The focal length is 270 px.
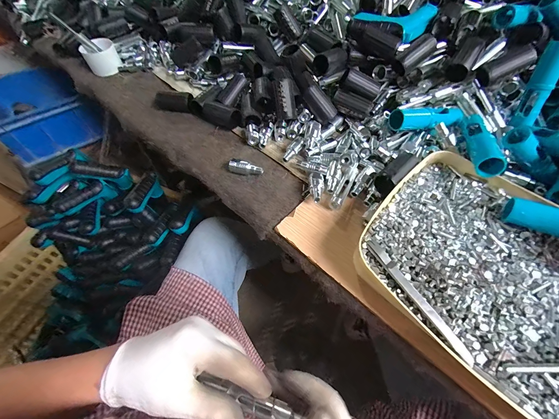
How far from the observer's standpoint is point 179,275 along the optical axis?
493 mm

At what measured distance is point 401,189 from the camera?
34.2 centimetres

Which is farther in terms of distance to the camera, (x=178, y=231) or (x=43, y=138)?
(x=43, y=138)

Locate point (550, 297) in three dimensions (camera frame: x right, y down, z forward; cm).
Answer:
(27.8, 9.1, 27.6)

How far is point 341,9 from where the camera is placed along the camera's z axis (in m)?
0.537

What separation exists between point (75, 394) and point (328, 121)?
0.464 meters

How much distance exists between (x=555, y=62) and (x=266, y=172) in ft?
1.401

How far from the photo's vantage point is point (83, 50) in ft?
1.818

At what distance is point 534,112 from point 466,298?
325 millimetres

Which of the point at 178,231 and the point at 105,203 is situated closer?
the point at 178,231

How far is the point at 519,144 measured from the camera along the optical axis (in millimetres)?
328

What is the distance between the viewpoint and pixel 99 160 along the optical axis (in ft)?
2.527

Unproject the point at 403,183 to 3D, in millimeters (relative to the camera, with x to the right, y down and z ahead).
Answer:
(159, -33, 345)

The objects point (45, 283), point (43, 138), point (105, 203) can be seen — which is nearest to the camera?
point (105, 203)

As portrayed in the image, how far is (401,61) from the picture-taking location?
0.429 metres

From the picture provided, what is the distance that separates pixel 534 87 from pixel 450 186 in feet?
0.649

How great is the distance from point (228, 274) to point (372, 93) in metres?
0.425

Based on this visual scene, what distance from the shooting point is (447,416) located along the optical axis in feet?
1.258

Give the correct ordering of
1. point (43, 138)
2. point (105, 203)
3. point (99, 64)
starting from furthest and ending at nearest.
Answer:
point (43, 138) > point (105, 203) > point (99, 64)

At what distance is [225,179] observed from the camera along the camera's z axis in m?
0.432

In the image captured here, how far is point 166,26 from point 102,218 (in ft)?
1.509

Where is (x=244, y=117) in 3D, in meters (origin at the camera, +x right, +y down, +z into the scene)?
(-0.063, -0.165, 0.480)
